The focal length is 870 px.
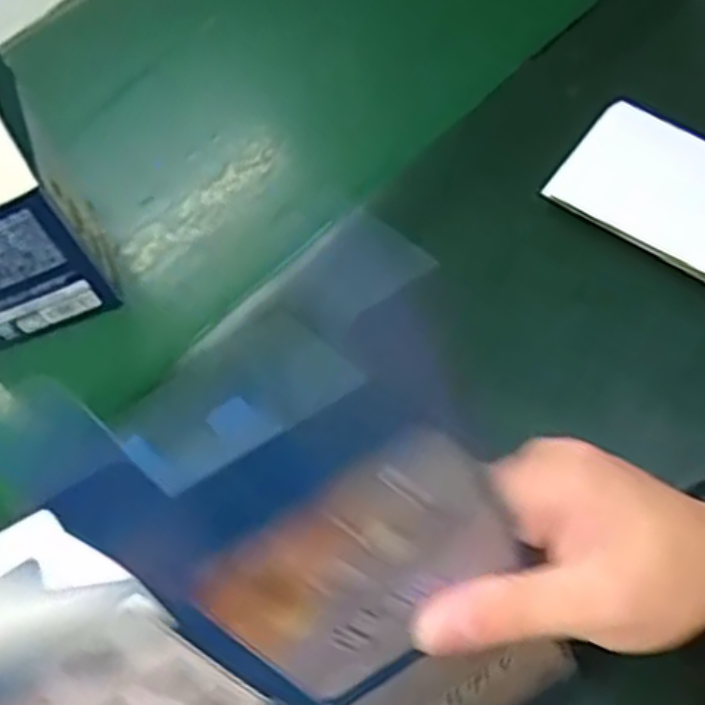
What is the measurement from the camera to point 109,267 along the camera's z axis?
0.49 meters

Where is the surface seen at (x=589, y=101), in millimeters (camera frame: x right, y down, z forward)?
(140, -143, 518)

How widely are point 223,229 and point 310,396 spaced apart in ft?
0.38

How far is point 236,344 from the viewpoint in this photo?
46.1cm

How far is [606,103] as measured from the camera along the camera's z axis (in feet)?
1.69

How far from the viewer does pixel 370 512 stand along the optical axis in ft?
0.70

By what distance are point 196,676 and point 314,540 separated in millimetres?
50

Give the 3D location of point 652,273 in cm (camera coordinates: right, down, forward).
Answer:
(16.4, -4.1, 46.4)

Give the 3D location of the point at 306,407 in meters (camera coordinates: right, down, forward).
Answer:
(-0.021, 0.030, 0.446)

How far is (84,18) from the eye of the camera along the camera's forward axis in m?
0.62

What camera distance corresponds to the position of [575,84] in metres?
0.52

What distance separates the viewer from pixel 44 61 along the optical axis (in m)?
0.62

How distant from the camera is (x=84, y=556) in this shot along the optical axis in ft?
1.34

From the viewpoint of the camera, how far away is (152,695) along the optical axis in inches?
8.66
